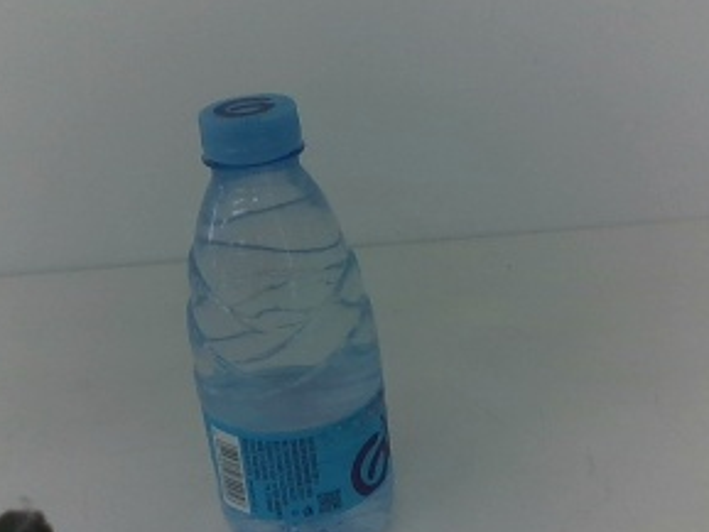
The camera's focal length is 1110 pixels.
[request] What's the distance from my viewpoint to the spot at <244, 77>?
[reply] 61.4 cm
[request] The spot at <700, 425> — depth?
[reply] 45.0 cm
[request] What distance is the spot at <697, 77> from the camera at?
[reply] 60.9 cm
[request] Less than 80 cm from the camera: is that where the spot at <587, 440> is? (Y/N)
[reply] Y
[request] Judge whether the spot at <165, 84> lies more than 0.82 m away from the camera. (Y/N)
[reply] N
